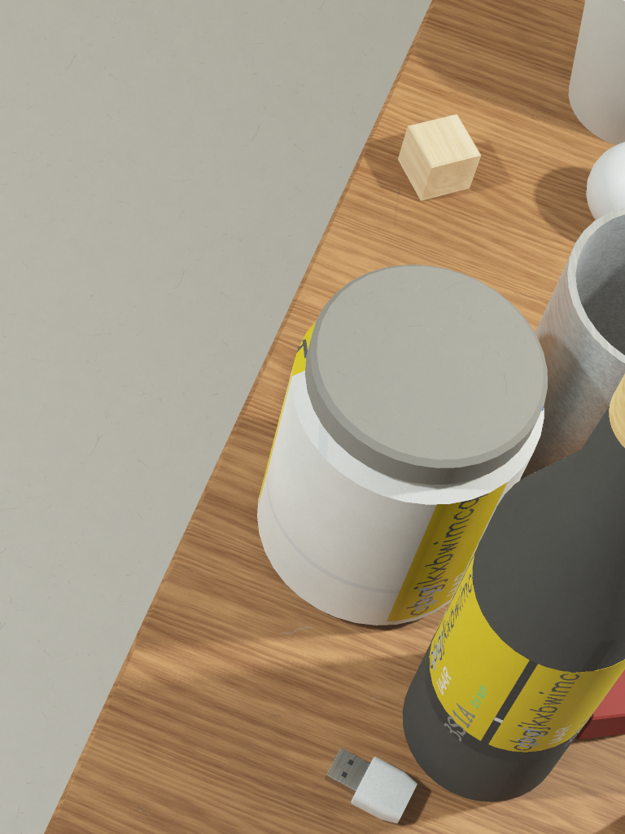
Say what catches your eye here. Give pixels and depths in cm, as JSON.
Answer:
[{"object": "jar", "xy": [399, 441], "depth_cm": 59.5}, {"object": "block", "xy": [439, 157], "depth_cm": 78.7}]

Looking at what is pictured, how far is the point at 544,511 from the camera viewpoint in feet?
1.76

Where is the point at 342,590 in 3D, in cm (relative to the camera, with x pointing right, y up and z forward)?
(1.1, -6.3, 66.8)

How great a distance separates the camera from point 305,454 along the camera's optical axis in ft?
2.04

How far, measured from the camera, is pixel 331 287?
2.534 ft

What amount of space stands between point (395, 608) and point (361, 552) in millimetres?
43

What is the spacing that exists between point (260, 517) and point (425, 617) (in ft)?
0.24

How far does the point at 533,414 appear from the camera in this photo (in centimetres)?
60.9

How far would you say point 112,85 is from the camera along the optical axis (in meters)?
1.63

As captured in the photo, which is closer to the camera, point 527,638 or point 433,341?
point 527,638

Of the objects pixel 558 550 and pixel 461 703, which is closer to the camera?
pixel 558 550

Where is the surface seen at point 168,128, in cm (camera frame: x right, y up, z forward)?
(-12.7, 25.3, 161.8)

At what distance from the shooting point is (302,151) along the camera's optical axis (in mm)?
1627

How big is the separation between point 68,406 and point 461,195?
27.56 inches

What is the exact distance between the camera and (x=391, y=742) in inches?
26.35

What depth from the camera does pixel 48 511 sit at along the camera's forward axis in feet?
4.60

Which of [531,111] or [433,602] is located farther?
[531,111]

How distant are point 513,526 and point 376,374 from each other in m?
0.09
